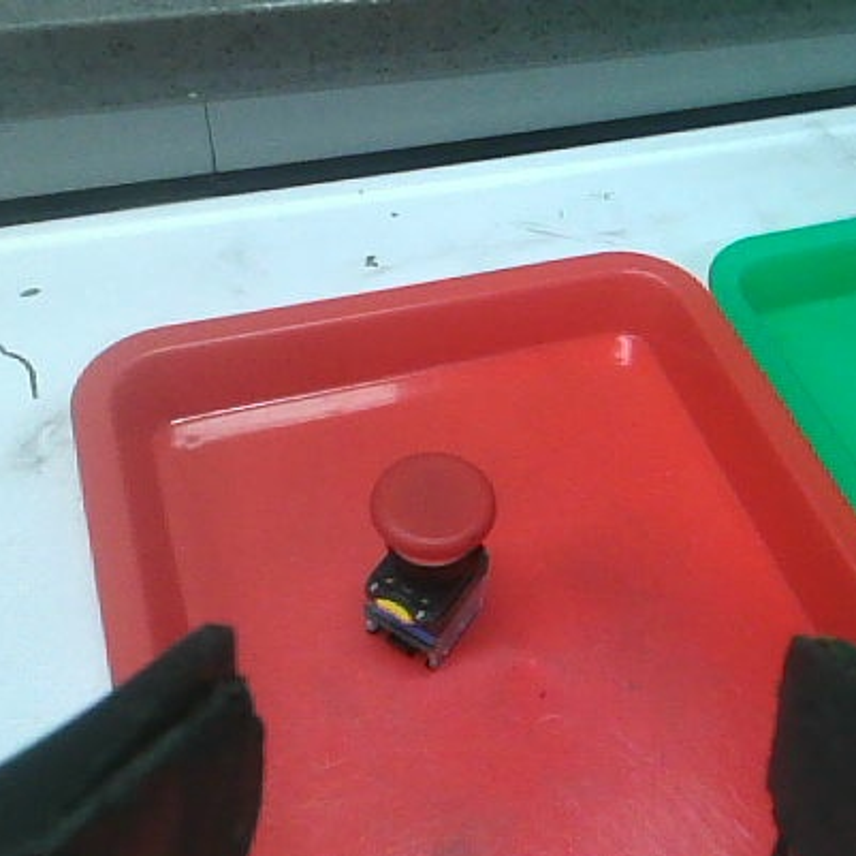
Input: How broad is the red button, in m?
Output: About 0.036 meters across.
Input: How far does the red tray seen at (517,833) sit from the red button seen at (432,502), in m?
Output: Approximately 0.108 meters.
